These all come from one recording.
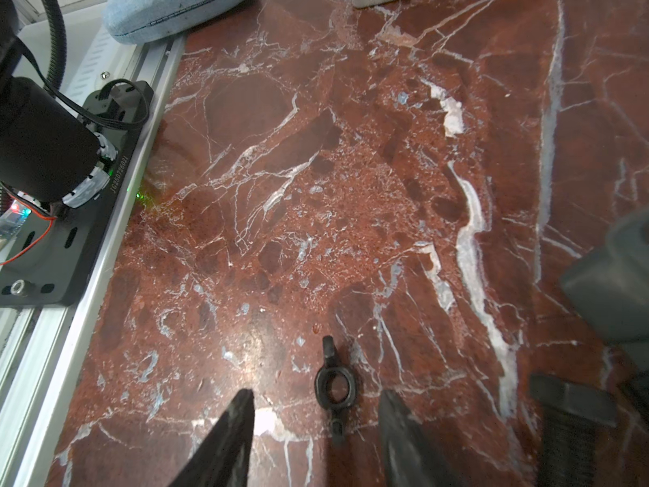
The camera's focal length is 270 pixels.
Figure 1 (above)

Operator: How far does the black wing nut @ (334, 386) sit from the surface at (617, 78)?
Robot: approx 238 mm
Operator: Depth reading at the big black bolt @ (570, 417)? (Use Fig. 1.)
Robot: Maybe 99 mm.
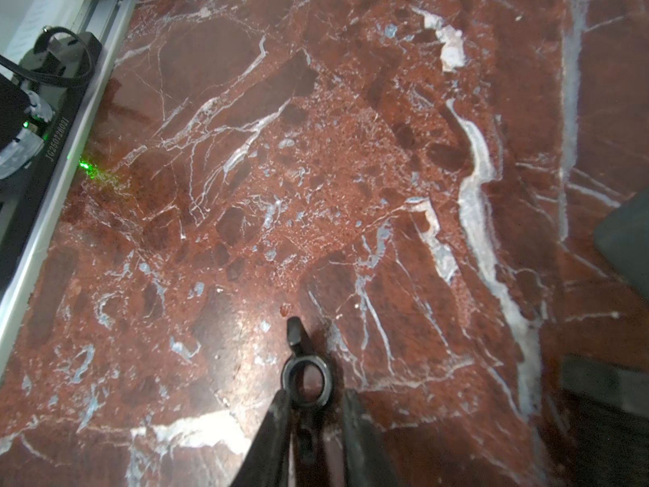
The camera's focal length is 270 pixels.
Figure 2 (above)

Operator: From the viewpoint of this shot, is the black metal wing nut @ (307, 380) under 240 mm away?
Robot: Yes.
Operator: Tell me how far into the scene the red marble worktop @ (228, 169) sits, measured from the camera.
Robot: About 150 mm from the camera.
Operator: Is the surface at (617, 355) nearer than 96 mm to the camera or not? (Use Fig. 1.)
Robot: No.
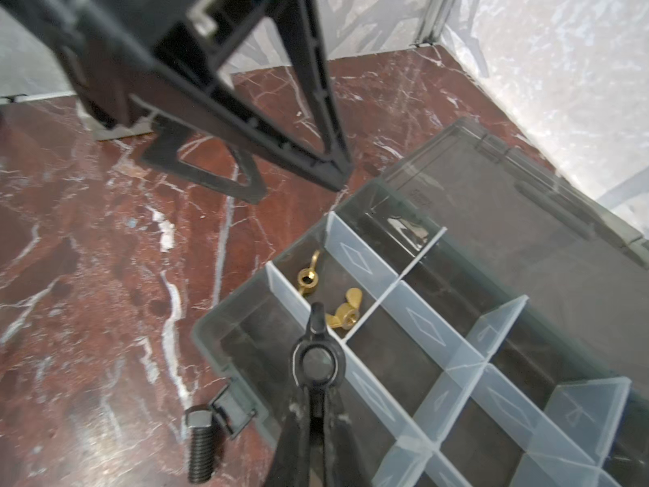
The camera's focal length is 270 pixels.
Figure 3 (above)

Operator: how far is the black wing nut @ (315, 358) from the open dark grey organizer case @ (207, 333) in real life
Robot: ~114 mm
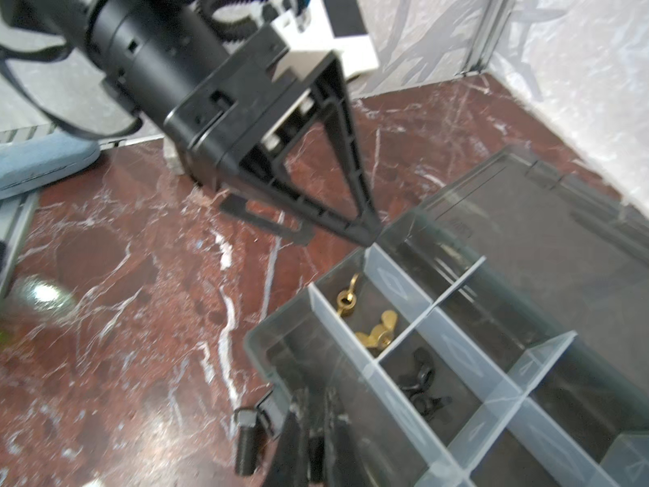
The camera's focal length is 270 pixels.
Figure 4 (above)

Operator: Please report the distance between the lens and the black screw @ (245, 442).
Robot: That's 201 mm.
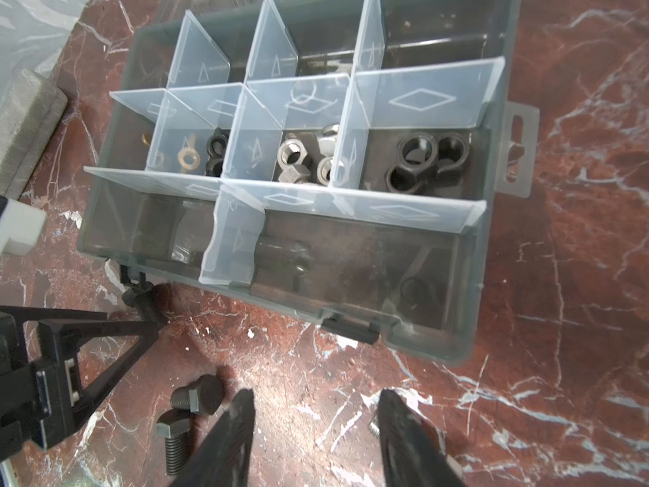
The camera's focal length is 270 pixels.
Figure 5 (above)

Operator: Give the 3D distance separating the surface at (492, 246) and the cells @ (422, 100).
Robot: It's about 92 mm.
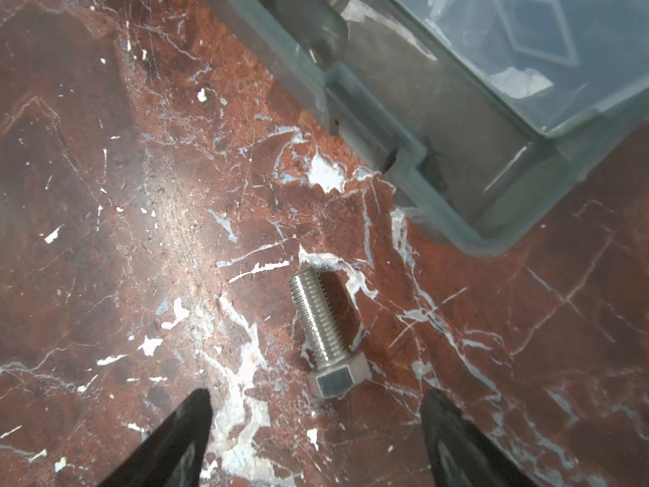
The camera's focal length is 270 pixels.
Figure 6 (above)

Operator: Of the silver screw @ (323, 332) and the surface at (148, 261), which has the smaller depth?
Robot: Looks like the silver screw @ (323, 332).
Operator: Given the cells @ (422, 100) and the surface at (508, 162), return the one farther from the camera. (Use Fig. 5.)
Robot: The cells @ (422, 100) is deeper.
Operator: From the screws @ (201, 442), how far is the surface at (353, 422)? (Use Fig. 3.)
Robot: Just about 106 mm.
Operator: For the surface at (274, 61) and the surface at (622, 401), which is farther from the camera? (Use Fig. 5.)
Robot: The surface at (274, 61) is further.
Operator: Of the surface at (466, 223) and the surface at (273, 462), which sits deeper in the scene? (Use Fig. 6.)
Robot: The surface at (273, 462), it's more distant.
